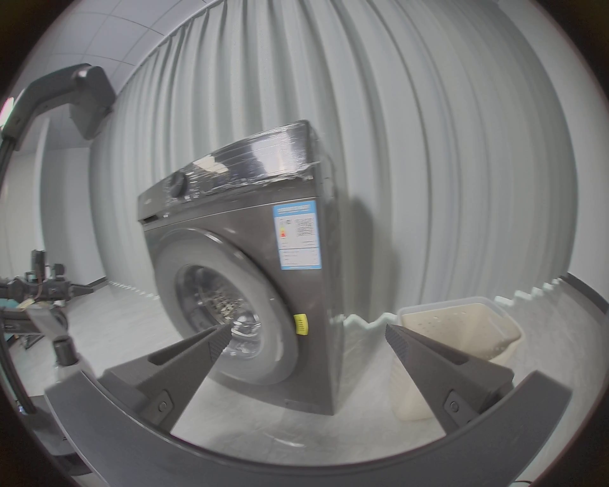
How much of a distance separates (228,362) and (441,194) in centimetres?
110.7

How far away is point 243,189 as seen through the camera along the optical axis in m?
0.26

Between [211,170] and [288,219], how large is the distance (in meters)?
0.18

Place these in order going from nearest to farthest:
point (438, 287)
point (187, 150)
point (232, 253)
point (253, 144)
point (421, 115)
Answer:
point (253, 144) < point (232, 253) < point (421, 115) < point (438, 287) < point (187, 150)

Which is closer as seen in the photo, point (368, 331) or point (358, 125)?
point (358, 125)

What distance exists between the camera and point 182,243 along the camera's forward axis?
35.1 cm

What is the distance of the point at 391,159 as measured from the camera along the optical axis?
2.201 feet

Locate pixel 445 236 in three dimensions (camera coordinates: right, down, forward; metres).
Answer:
(0.698, -0.031, 0.662)

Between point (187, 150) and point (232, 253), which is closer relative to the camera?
point (232, 253)

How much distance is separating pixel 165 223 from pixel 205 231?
0.529ft

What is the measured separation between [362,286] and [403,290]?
239 millimetres

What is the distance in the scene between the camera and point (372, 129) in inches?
24.21

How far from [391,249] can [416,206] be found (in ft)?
0.80

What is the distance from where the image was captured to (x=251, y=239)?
0.937 ft

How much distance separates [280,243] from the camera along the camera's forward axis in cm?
27.2

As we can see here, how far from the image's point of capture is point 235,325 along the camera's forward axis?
0.51m

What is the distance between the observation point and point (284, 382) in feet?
1.27

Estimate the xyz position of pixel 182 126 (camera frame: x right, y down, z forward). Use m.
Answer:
(-0.851, -0.813, 0.835)

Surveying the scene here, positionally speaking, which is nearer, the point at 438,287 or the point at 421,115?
the point at 421,115

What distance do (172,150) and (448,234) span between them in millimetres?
1750

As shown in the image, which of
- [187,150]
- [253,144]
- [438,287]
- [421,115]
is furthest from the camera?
[187,150]

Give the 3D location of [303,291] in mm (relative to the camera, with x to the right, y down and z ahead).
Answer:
(-2, 86, 285)

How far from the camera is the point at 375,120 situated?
2.007 feet
